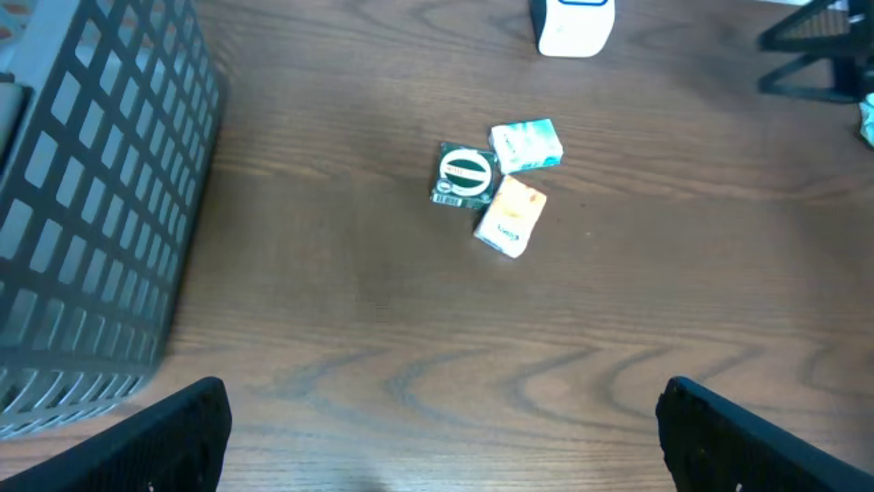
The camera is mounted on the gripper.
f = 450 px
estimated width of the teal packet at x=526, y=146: 0.074 m
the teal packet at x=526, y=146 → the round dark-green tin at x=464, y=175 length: 0.079 m
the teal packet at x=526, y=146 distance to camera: 0.492 m
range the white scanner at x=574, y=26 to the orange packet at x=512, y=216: 0.268 m
